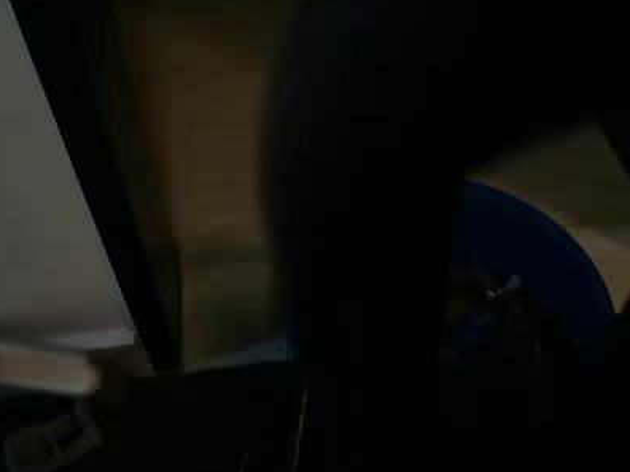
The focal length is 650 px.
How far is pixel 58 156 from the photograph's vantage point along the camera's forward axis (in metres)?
0.45

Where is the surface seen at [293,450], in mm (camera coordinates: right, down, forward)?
(-2, 23, 72)

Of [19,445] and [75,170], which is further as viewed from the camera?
[19,445]

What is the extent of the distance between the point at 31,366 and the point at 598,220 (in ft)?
2.19

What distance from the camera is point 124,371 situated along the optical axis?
66.9cm

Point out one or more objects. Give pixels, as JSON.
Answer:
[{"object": "bin", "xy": [543, 283]}]

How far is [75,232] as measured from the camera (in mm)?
515

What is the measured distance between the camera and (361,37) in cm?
5.9

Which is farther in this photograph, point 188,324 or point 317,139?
point 188,324

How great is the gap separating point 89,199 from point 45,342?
0.23 meters

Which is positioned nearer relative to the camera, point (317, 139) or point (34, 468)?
point (317, 139)

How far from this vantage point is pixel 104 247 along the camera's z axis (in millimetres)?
537

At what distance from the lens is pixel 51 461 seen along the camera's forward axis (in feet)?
2.04

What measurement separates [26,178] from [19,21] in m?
0.13

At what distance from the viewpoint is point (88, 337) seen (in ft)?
2.14

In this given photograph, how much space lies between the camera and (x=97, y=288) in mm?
587

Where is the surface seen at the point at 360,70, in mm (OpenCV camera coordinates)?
(4, -13, 52)

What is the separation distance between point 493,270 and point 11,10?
40.9cm
